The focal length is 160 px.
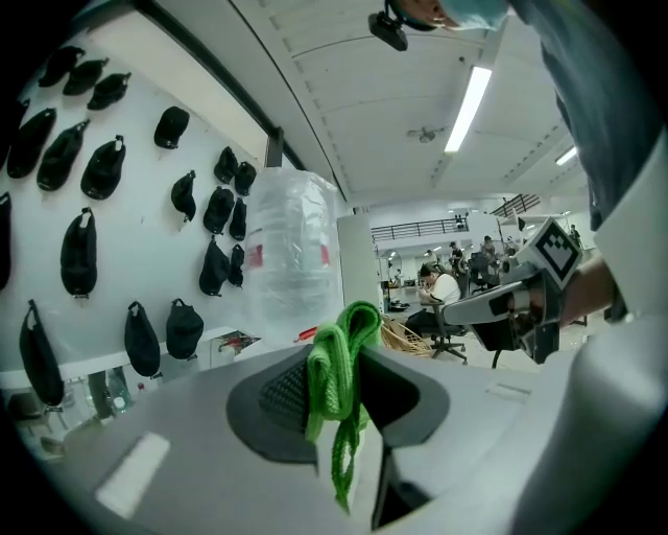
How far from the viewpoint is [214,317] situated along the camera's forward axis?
676 millimetres

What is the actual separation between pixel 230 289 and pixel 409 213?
5.607 meters

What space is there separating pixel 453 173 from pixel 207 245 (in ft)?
11.775

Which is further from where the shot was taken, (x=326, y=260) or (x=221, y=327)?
(x=221, y=327)

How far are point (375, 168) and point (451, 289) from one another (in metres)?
2.217

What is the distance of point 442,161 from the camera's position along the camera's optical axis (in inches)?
78.55

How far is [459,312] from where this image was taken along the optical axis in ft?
0.523

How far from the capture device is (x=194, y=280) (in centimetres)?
59.8

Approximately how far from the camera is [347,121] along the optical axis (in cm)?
148.9

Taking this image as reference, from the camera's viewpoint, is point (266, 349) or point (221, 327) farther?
point (221, 327)

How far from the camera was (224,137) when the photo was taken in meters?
0.719

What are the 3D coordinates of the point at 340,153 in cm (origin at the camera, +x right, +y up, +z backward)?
(11.3, 167.6, -202.4)

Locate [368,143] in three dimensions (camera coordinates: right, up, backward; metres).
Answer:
(0.501, 1.722, -1.844)

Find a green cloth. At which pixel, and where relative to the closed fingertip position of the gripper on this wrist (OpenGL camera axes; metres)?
[336, 380], offset (-0.006, -0.023, 0.019)

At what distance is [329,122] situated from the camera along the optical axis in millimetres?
1491

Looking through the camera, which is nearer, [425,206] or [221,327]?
[221,327]

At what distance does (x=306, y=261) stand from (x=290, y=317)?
13.8cm

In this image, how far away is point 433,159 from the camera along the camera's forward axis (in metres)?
2.035
